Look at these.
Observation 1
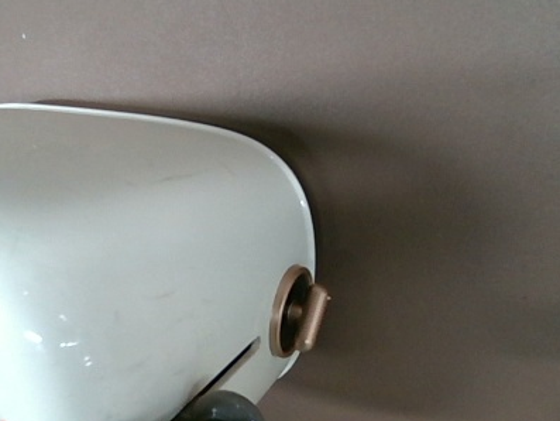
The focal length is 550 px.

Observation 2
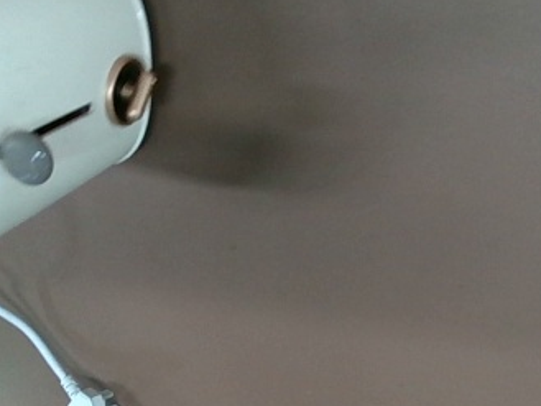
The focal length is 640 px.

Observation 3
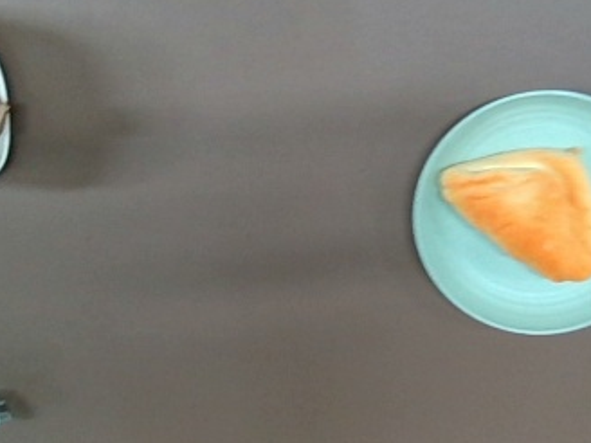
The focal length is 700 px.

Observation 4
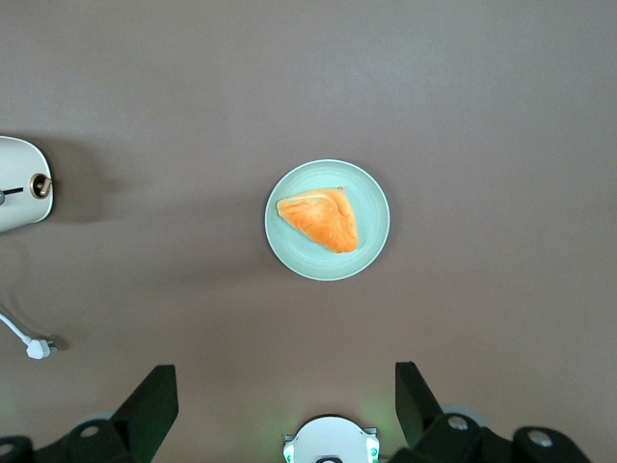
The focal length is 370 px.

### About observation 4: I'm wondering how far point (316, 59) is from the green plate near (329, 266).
32.1 centimetres

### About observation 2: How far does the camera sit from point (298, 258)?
41.2 centimetres

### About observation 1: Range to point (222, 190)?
20.0 centimetres

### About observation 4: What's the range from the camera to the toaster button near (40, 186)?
56.2 centimetres

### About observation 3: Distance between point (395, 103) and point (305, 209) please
11.7 centimetres

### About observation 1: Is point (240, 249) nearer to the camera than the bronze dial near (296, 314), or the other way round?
Point (240, 249)

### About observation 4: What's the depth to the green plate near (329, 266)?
61.6 centimetres

